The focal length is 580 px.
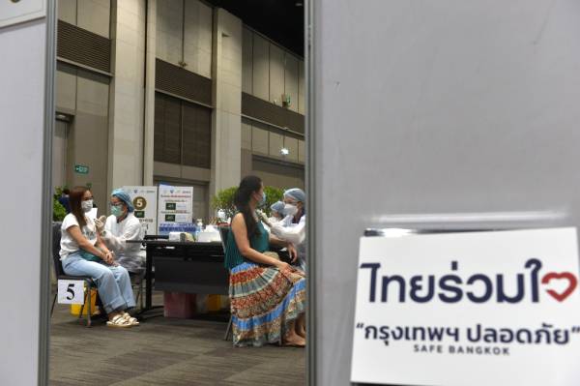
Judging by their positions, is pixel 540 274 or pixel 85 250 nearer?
pixel 540 274

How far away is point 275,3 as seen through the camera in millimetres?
15234

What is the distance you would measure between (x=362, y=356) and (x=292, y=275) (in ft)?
9.96

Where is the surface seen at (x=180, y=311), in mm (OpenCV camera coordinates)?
(-1066, 1146, 5625)

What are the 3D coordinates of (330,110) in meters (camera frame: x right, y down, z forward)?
(0.11, -0.23, 1.62)

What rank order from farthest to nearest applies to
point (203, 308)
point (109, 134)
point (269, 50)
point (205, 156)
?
point (269, 50) → point (205, 156) → point (109, 134) → point (203, 308)

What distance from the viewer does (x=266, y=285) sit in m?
4.32

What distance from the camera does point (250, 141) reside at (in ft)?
55.8

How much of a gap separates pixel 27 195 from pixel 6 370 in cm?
69

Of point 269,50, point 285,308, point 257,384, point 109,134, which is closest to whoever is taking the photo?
point 257,384

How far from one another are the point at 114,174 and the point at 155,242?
23.7ft

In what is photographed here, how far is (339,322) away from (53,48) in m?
1.53

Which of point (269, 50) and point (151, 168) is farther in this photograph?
point (269, 50)

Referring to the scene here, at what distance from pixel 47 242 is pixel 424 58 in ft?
5.11

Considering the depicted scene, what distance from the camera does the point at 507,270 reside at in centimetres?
130

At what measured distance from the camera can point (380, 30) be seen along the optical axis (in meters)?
1.57

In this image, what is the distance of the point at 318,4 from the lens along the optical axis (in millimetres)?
1649

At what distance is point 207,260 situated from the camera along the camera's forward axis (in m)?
5.31

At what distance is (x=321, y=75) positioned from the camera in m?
1.64

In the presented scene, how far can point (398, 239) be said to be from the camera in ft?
4.64

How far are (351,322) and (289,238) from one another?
315 cm

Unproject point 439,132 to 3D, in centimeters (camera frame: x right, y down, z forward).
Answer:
(39, -16, 149)

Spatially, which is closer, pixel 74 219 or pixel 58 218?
pixel 74 219
